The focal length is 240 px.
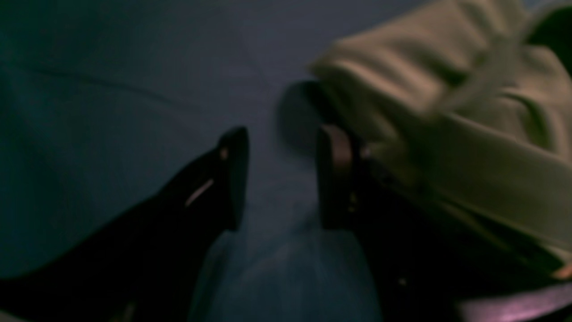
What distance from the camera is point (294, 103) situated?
165 mm

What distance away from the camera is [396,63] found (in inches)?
5.58

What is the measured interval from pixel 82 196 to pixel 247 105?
4.65 inches

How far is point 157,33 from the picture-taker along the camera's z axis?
0.489 feet

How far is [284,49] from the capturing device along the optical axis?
0.160 meters

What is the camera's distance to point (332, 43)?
0.164m

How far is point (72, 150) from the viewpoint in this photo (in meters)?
0.148

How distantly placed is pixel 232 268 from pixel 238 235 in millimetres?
24

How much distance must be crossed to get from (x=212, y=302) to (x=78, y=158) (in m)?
0.129

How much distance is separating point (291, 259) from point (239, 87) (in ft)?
0.409

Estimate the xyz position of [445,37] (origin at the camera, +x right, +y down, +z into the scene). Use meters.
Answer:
(0.097, -0.079, 0.151)

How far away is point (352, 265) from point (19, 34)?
0.261 meters

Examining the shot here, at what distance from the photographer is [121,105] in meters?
0.150

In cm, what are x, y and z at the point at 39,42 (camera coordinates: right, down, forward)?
(-14.9, -7.2, 14.0)

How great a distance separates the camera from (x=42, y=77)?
0.467ft

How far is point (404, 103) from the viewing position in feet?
0.463

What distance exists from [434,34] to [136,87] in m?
0.188

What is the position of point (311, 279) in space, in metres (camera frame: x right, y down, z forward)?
(0.015, 0.086, 0.179)
